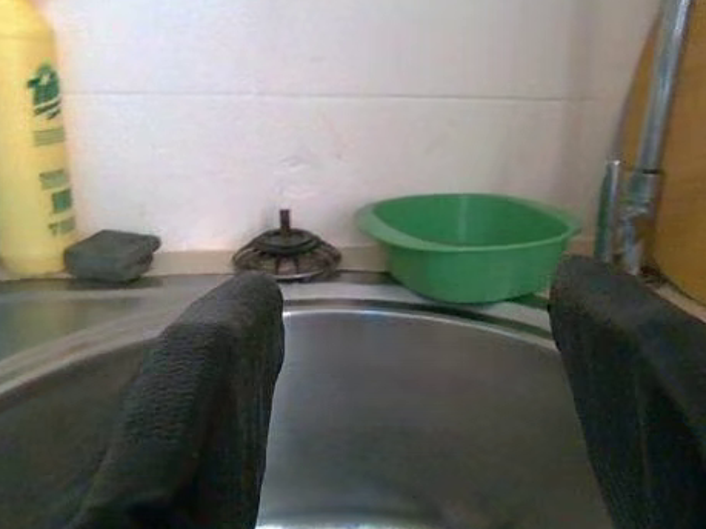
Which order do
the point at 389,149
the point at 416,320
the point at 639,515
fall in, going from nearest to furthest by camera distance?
the point at 639,515 < the point at 416,320 < the point at 389,149

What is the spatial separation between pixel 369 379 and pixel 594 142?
27.1 cm

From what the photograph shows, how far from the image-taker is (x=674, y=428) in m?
0.062

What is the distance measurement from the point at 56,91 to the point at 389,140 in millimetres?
233

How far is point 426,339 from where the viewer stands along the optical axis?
39.1cm

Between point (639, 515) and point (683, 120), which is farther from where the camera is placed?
point (683, 120)

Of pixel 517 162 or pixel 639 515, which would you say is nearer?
pixel 639 515

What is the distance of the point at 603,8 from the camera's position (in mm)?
462

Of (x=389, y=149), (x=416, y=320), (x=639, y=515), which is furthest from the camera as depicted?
(x=389, y=149)

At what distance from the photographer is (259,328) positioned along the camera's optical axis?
0.265ft

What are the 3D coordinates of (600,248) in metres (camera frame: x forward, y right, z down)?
(0.411, 0.165, -0.011)

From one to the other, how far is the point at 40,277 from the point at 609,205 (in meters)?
0.379

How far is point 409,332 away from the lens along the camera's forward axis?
39.3 cm

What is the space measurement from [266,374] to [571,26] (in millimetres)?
462

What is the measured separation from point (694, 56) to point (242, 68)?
0.316m

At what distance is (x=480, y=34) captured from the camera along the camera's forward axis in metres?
0.459

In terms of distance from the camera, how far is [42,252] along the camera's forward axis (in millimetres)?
413

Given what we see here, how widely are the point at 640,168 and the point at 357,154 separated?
0.662 feet

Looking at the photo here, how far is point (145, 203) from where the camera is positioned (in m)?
0.459

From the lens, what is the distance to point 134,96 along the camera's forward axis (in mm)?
435

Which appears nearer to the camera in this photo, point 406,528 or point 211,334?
point 211,334

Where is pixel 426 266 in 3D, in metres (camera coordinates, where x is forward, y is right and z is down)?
(0.396, 0.047, 0.001)

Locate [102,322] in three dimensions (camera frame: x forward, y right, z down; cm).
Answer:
(36.6, -14.6, 3.3)
